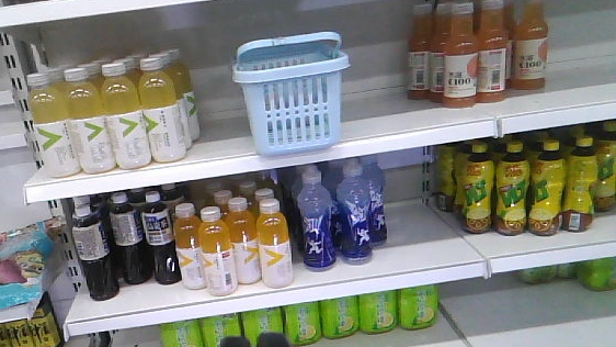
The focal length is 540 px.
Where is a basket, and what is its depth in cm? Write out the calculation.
Location: (288, 77)
Opposite edges: (245, 100), (340, 88)
Size in pixels = √((340 - 245)² + (100 - 88)²) = 96 px
Physical size ≈ 16.4 cm
Distance from the camera = focal length · physical size / size in pixels = 540 · 16.4 / 96 = 92.2 cm
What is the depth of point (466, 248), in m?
1.20
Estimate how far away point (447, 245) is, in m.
1.22
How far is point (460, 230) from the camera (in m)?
1.28
